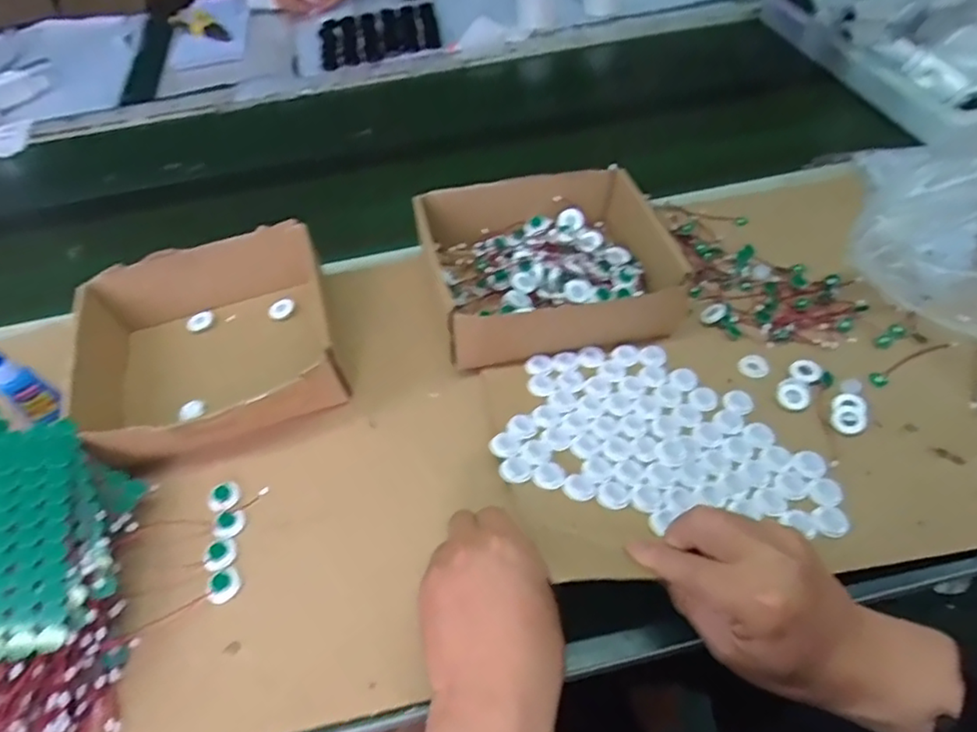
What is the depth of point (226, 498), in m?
0.481
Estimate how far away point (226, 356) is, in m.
0.501
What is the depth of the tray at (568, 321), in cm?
57.2
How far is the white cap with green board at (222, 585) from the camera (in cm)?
43.9
